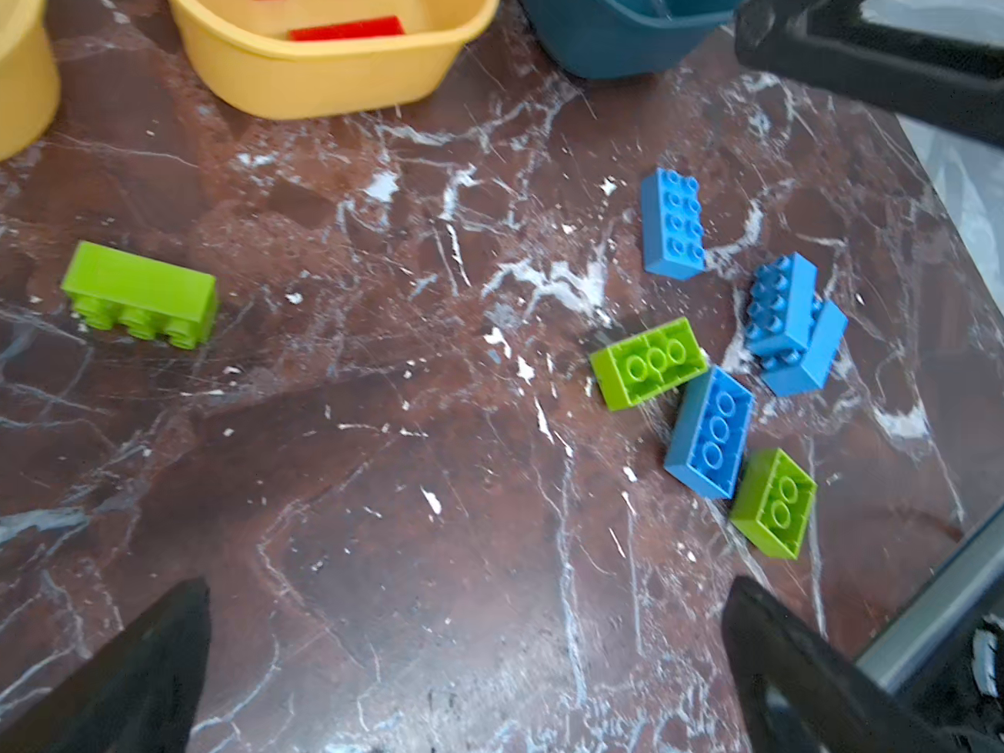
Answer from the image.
Would the robot find the blue brick at (707, 446) too wide for its fingers, which open to 9 centimetres?

No.

Which way does the green lego at (127, 289) need to move relative to the camera to reach the blue brick at (707, 446), farther or closer?

Farther.

Quick one: in the image, is the lime-green brick at (778, 491) right of the green lego at (127, 289) or left of it?

Right.

Relative to the blue brick at (707, 446), is the green lego at (127, 289) on the left or the right in the image?

Left.

